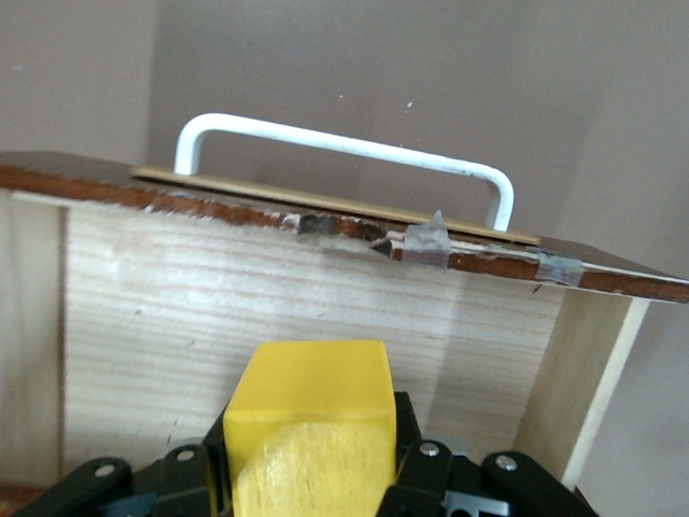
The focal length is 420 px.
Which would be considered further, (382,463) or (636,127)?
(636,127)

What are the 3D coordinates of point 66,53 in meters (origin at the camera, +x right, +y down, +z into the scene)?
(-0.207, -0.153, 0.304)

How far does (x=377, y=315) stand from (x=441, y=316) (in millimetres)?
41

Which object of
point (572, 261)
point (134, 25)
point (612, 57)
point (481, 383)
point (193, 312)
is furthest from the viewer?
point (612, 57)

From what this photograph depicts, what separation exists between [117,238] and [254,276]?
0.252 ft

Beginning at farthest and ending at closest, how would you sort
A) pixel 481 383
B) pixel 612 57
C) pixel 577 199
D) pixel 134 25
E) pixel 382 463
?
pixel 577 199
pixel 612 57
pixel 134 25
pixel 481 383
pixel 382 463

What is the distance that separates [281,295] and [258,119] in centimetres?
15.8

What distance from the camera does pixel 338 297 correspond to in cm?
25.1

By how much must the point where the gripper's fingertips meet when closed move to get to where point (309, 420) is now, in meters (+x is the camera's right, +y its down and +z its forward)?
(0.001, -0.016, -0.051)

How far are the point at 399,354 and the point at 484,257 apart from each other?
0.363 feet

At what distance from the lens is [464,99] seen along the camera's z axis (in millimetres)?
331

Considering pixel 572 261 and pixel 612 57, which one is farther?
pixel 612 57

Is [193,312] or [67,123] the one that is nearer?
[193,312]

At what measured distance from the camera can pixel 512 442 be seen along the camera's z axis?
296 mm

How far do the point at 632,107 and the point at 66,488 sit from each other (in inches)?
16.80

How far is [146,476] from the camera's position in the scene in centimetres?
11.1

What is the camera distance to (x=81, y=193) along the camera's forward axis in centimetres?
15.8

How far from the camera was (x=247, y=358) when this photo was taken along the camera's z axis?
0.849 feet

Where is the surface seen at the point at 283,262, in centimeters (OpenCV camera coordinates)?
(-3.7, 0.1, 24.0)

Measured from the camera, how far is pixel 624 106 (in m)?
0.339

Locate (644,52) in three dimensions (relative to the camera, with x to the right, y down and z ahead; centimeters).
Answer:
(23.4, -16.4, 32.5)

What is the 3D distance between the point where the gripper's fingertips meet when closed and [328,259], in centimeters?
9.9

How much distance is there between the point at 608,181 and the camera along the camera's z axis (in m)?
0.361

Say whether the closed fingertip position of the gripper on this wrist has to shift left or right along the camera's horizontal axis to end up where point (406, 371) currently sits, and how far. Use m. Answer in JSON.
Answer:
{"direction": "right", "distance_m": 0.049}

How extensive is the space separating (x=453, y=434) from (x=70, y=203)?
267 millimetres

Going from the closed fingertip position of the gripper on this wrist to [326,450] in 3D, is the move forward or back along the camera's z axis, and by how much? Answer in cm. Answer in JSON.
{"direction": "back", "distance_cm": 5.0}

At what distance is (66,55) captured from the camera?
0.305 m
